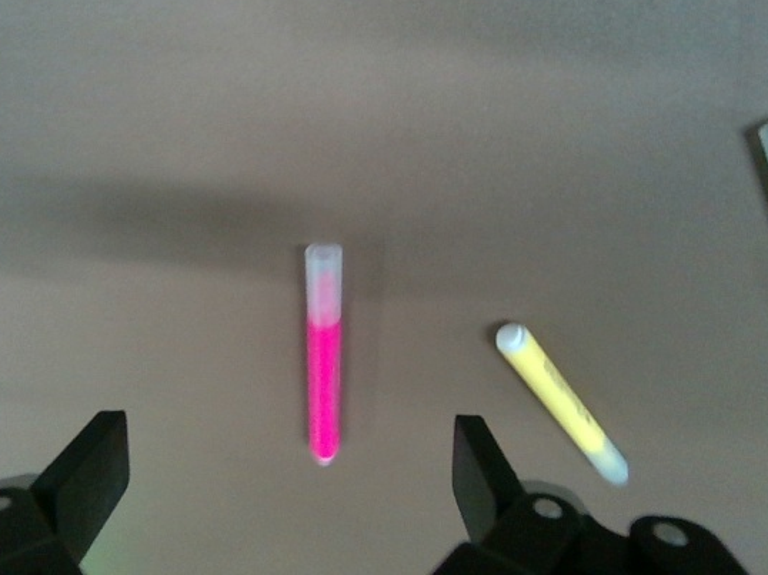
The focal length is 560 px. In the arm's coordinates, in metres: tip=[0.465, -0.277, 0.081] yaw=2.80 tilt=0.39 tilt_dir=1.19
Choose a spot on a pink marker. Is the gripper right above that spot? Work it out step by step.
Pink marker: at (323, 257)
Where the gripper would land: (304, 284)
Offset right in the image ≈ 0.009 m
Offset up in the image ≈ 0.014 m
Image right, in the arm's axes = (cos(yaw), sin(yaw)) = (cos(2.80), sin(2.80)) = (-0.942, 0.335)
Image up, in the arm's axes = (-sin(yaw), cos(yaw)) = (-0.335, -0.942)
Move = offset right × image right + offset up × image up = 0.009 × (-0.942, 0.335) + 0.014 × (-0.335, -0.942) = (-0.013, -0.010) m
New position = tip + move = (0.465, -0.277) + (-0.013, -0.010) = (0.452, -0.287) m
Distance to move = √((-0.013)² + (-0.010)²) = 0.016 m
Lined up (within 0.02 m)? 0.016 < 0.02, so yes
